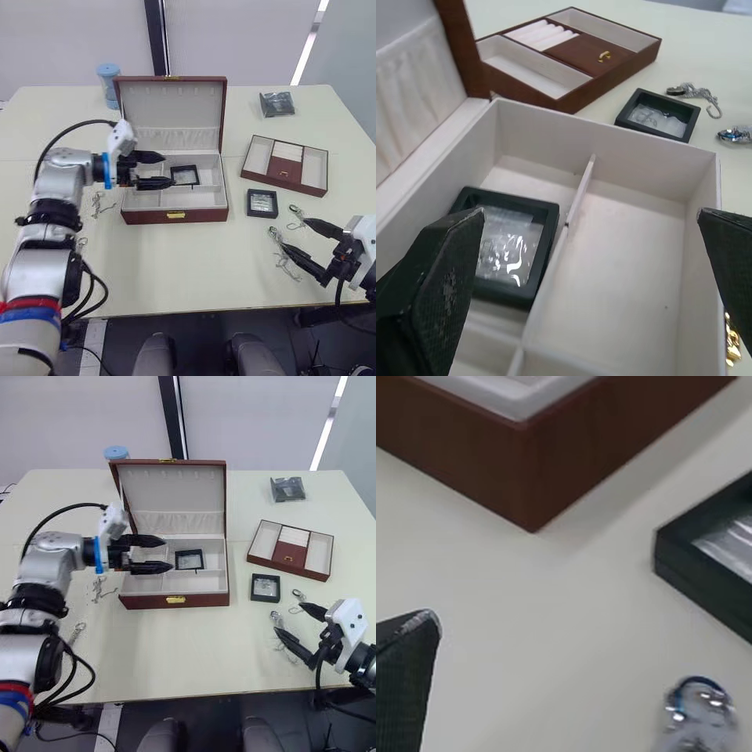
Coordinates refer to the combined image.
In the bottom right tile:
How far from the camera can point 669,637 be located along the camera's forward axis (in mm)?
209

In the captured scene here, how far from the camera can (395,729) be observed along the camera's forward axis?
8.2 cm

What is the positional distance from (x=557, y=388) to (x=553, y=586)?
0.07 metres

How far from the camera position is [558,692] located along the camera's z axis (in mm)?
195

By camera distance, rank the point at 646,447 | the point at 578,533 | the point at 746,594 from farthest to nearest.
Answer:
the point at 646,447 > the point at 578,533 > the point at 746,594

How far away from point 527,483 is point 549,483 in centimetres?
1.1

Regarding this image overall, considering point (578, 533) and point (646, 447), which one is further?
point (646, 447)

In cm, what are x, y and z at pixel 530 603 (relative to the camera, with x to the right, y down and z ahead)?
(-1.2, 1.5, 22.4)

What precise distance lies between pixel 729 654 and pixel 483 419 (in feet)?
0.41

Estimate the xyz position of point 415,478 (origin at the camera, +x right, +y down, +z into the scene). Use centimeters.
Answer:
(-6.8, -3.9, 28.4)

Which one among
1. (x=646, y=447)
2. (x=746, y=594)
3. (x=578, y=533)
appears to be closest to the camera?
(x=746, y=594)

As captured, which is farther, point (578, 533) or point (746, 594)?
point (578, 533)

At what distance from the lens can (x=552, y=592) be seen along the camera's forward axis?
22.7cm

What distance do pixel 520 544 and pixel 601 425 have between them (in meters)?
0.06

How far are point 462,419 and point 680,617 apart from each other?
4.44 inches

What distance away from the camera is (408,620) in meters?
0.09

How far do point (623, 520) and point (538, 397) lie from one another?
64mm

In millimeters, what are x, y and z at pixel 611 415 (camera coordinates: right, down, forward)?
(20, -62, 255)

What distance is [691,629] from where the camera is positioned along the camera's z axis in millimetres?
210

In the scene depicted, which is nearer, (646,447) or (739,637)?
(739,637)

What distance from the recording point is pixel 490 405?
22.8cm

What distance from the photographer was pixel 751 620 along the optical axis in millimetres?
199

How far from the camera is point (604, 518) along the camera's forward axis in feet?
0.84
